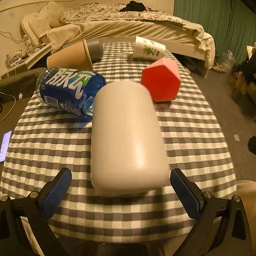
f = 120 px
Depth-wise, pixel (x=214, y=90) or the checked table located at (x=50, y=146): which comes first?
The checked table located at (x=50, y=146), it seems.
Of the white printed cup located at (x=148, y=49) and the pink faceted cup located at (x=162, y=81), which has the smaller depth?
The pink faceted cup sits closer.
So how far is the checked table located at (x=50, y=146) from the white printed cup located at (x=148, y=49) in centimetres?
It comes to 30.3 cm.
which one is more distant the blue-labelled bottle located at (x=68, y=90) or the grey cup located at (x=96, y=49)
The grey cup is further.
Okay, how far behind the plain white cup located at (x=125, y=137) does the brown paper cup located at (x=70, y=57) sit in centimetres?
Around 8.9 cm, I think.
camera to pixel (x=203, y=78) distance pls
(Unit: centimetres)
Maybe 127.8 cm.
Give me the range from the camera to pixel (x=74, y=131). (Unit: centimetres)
Depth: 16.4 cm.
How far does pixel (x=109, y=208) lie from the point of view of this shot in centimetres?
10.9 cm or so.
